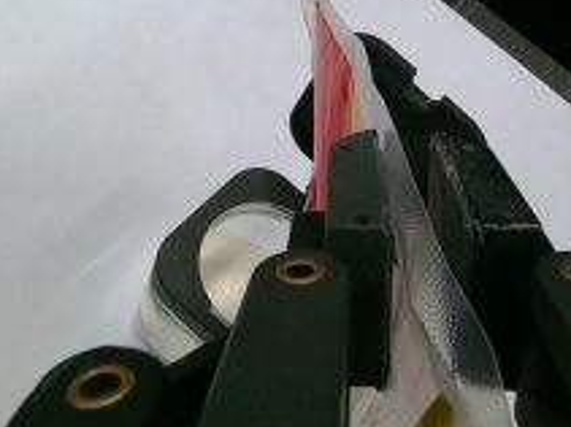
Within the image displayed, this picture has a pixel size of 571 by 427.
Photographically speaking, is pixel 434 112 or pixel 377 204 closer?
pixel 377 204

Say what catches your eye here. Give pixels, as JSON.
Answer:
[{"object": "container", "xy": [225, 266]}, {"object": "film", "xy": [404, 204]}]

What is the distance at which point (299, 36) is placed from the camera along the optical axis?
40.7 centimetres

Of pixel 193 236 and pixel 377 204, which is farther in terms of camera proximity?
pixel 193 236

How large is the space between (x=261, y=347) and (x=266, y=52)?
353 millimetres

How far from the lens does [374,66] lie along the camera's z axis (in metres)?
0.203

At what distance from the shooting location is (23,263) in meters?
0.296

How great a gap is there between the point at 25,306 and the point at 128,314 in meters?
0.046

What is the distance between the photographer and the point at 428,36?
45.0 cm

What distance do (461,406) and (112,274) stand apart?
255 mm

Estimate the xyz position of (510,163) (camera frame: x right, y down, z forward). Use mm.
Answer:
(167, -37, 420)

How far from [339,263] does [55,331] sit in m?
0.245

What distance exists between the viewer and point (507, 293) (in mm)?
81

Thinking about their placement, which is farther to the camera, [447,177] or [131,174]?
[131,174]

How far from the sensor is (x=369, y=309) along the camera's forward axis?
0.082 meters

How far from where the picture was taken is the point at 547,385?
0.238ft

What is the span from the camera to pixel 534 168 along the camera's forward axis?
426 mm

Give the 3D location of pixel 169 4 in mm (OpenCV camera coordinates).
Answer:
(-75, -138, 386)
